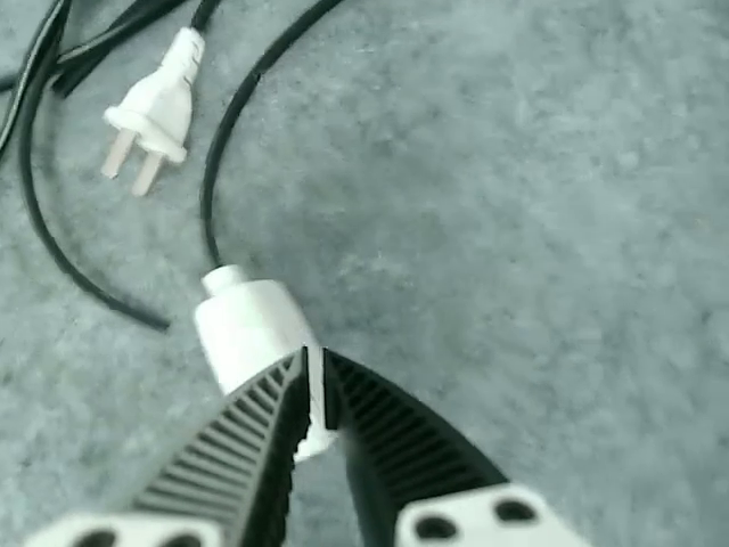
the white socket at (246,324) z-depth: 14.6 cm.
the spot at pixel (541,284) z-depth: 16.8 cm.
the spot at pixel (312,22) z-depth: 17.2 cm.
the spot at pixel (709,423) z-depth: 16.7 cm.
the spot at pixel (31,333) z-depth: 16.3 cm.
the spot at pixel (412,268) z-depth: 16.8 cm.
